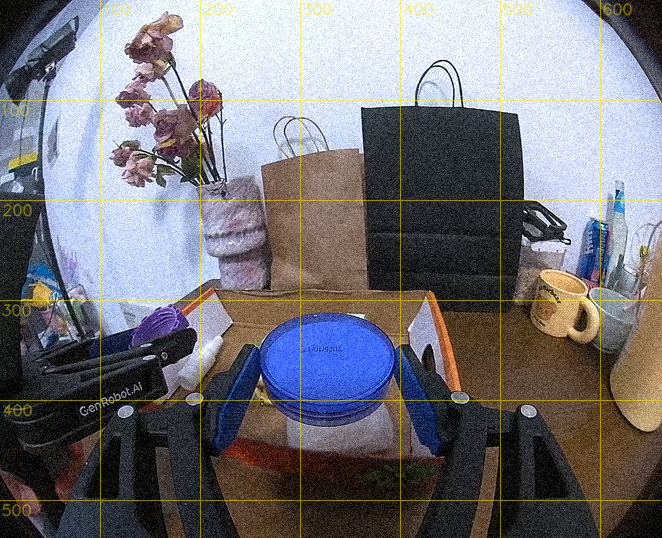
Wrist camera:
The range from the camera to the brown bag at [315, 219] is 445 mm.
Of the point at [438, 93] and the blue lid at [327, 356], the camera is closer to the blue lid at [327, 356].
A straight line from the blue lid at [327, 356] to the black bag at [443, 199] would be 314 mm long.
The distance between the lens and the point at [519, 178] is 273 mm.
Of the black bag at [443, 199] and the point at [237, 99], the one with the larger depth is the point at [237, 99].
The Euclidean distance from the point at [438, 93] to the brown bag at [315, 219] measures 345 mm.
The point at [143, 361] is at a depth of 86 mm.
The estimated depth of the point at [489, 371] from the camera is 246 mm.
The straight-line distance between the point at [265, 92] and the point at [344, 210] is 324 mm.
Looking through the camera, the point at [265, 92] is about 421 mm away.
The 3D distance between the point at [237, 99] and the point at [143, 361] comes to 581 mm.
